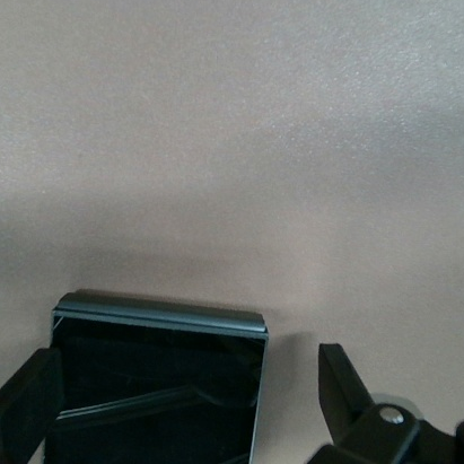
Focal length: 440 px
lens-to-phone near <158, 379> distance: 144 millimetres
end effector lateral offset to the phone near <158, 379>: left 10 millimetres
